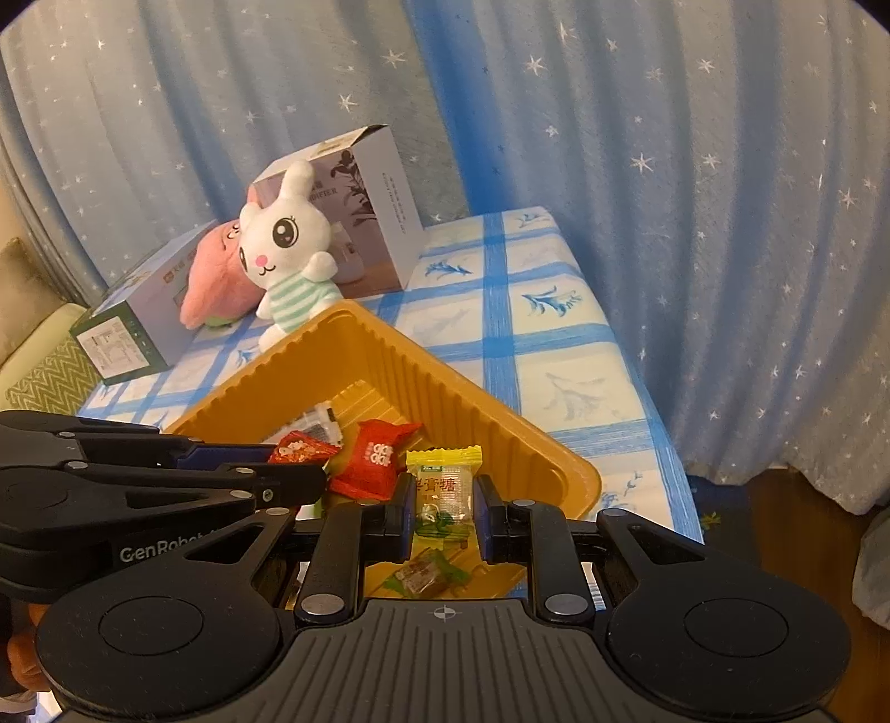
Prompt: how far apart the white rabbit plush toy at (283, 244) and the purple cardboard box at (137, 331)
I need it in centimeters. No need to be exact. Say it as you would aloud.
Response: thirty centimetres

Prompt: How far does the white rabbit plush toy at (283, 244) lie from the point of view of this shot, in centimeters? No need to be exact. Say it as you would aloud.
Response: thirty-seven centimetres

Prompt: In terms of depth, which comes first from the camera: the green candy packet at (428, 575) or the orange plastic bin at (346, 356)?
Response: the green candy packet

